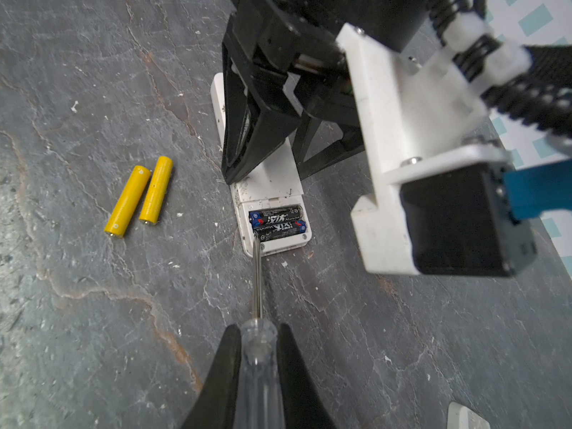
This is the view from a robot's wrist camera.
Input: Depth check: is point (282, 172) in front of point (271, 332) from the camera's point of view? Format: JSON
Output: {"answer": false}
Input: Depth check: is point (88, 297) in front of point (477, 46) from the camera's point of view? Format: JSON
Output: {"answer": false}
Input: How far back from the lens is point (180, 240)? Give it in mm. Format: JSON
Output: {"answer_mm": 153}
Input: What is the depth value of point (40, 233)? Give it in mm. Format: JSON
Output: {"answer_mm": 117}
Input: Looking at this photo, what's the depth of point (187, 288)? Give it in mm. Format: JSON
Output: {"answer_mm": 148}
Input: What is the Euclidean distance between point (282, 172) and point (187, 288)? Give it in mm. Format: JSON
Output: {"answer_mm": 103}
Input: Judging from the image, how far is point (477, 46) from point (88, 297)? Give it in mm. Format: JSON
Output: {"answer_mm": 193}
